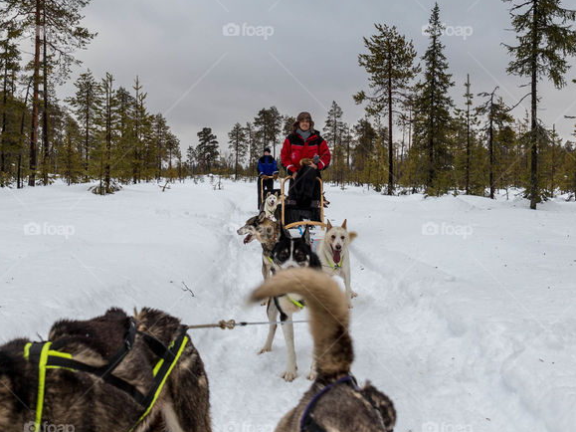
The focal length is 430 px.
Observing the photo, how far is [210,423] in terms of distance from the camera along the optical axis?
2581mm

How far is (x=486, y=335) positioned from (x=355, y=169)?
57.8 m

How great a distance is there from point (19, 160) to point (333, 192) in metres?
20.7

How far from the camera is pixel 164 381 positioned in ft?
7.47

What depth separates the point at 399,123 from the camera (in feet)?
102

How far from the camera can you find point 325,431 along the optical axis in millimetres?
1767

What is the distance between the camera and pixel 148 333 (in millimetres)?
2373

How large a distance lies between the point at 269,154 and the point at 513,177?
39.7 meters

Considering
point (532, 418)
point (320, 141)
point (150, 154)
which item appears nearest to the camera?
point (532, 418)

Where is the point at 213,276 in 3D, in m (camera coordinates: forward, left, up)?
(8.39, 1.50, -1.20)

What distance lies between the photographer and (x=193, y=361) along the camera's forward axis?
255 cm

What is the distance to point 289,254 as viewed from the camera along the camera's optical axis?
5839mm

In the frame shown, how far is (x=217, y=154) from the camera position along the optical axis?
255ft

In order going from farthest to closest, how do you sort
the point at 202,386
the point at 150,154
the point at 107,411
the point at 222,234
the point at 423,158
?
the point at 150,154 > the point at 423,158 > the point at 222,234 > the point at 202,386 > the point at 107,411

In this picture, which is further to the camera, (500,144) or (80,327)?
(500,144)

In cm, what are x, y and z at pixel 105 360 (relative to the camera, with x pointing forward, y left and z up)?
(202, 92, -73)

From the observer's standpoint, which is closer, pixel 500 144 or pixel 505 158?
pixel 500 144

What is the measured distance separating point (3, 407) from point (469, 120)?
3865cm

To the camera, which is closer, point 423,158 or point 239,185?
point 423,158

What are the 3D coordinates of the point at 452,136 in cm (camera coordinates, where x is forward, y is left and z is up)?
(3248, -1114, 537)

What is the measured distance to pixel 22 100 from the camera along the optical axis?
946 inches

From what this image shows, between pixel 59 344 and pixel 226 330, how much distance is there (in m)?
4.20

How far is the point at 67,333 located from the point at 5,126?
3113 centimetres
